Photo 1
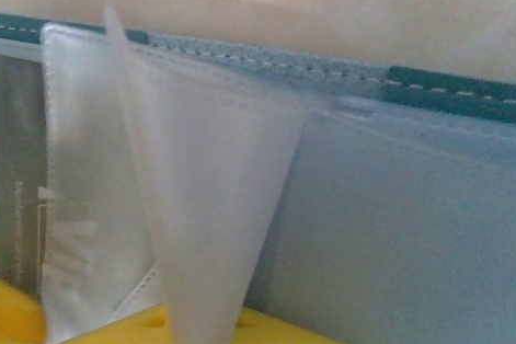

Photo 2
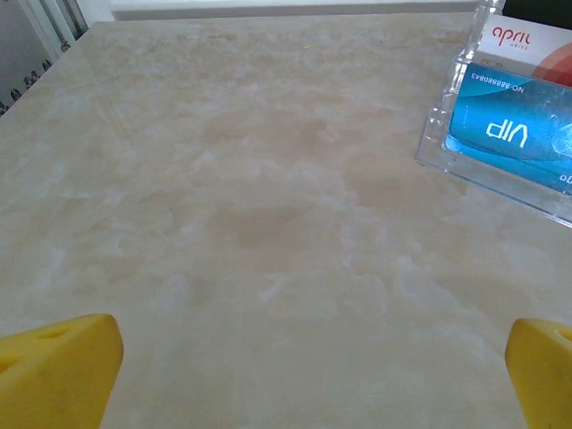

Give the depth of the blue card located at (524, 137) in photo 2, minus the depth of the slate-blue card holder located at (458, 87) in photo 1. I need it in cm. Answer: 14.1 cm
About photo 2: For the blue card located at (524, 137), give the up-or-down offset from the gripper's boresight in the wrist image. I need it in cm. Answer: up 0.9 cm
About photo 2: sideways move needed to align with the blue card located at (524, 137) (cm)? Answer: right 11.3 cm
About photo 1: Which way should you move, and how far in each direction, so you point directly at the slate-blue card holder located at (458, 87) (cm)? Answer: right 4.0 cm and up 5.3 cm
